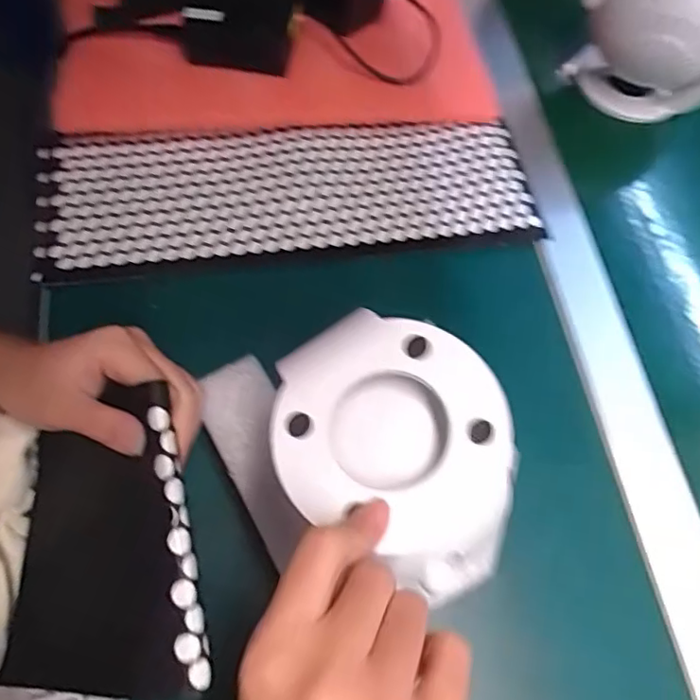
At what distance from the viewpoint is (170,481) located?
0.263 m

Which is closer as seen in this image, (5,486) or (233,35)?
(5,486)

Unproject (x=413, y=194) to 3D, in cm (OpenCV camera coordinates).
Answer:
(4.8, -11.6, 44.4)

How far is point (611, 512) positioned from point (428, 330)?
25.2 cm

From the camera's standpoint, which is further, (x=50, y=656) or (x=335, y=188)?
(x=335, y=188)

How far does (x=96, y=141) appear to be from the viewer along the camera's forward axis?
0.441 meters

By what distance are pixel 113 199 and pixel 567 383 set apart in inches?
13.58

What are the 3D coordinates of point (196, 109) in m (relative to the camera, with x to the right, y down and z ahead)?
(-0.115, -0.181, 0.446)

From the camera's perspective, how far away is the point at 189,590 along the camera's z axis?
0.841ft

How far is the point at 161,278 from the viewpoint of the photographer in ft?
1.311

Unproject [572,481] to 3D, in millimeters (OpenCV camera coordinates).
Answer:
(157, 93, 419)

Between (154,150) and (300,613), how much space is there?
14.89 inches

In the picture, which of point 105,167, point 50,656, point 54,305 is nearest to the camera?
point 50,656

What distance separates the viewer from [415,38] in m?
0.480

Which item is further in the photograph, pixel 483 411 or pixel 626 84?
pixel 626 84

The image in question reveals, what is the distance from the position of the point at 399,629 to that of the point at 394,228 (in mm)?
297

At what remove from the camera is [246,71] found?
451mm

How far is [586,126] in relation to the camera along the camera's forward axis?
533 mm

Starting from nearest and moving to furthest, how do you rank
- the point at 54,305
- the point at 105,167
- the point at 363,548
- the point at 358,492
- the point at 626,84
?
the point at 363,548 < the point at 358,492 < the point at 54,305 < the point at 105,167 < the point at 626,84

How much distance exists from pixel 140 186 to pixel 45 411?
0.707ft

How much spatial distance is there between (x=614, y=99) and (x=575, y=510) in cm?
34.1

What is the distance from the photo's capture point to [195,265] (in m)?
0.408

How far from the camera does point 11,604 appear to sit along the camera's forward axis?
0.981 ft
